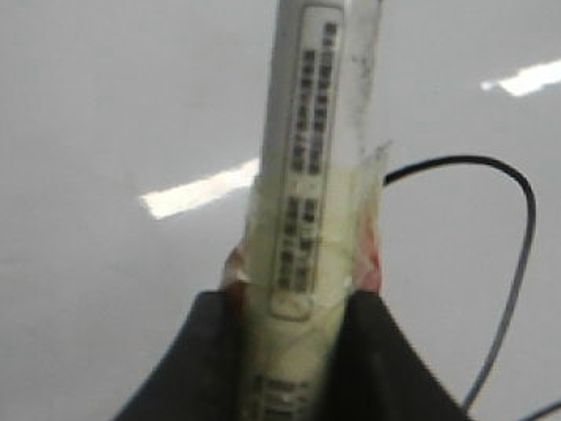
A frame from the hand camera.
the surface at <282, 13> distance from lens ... 10.0cm
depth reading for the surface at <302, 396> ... 10.5cm
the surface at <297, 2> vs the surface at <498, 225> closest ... the surface at <297, 2>
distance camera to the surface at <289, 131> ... 10.0cm
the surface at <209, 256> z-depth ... 24.5cm
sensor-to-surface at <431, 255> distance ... 27.5cm
